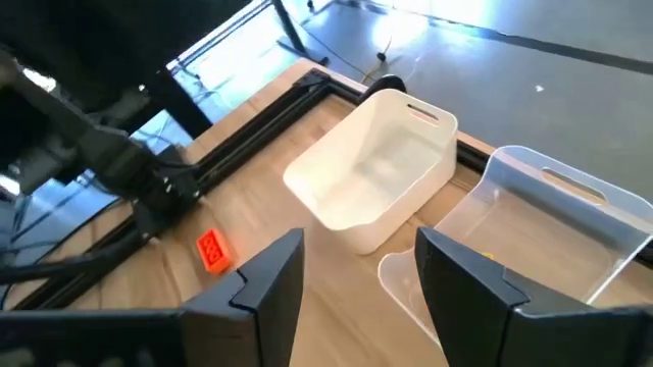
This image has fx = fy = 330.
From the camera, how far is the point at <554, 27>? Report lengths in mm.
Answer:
1779
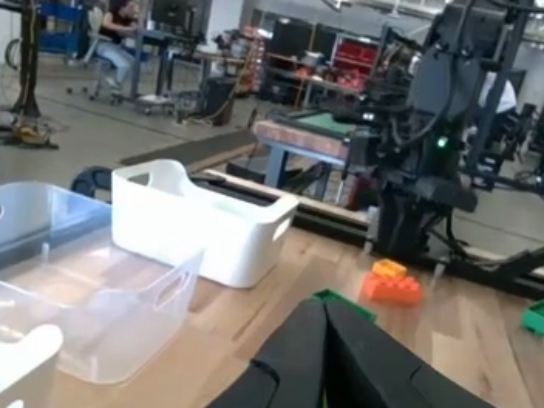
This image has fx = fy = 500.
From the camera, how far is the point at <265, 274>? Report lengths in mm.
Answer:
579
